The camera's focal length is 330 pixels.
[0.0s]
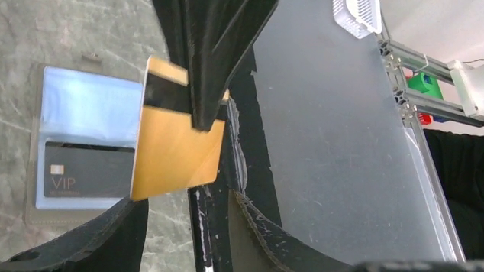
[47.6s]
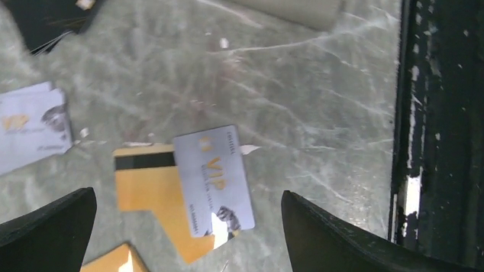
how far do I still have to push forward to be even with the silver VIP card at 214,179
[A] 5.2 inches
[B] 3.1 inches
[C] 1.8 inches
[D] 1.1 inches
[B]
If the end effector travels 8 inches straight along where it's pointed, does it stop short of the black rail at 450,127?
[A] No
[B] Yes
[A]
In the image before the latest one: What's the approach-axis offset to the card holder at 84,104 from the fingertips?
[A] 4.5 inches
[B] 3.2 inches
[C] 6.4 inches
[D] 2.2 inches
[C]
